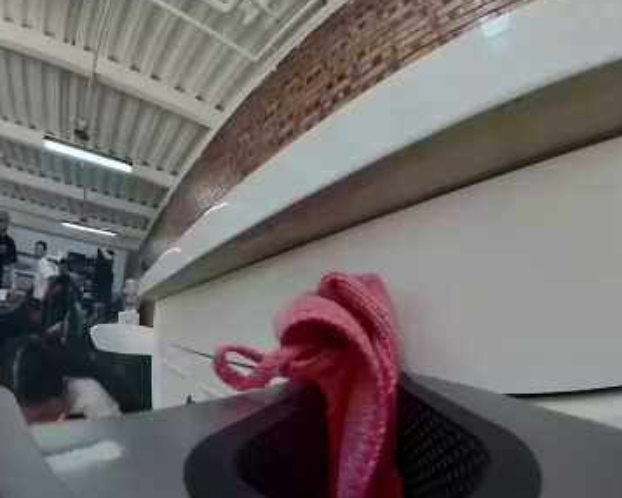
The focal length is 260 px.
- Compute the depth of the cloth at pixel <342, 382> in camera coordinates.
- Approx. 9.9 centimetres
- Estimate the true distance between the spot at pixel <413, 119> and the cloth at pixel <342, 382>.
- Approx. 10.3 centimetres
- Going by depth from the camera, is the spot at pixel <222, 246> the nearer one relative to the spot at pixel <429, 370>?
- No
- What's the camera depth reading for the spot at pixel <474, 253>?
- Approx. 9.0 centimetres
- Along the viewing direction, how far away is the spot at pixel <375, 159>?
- Approx. 9.1 centimetres
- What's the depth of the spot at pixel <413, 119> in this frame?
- Approx. 7.8 centimetres
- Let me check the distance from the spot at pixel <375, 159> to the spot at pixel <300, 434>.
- Approx. 10.4 centimetres
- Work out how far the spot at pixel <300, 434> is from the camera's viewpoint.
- Approx. 8.4 centimetres
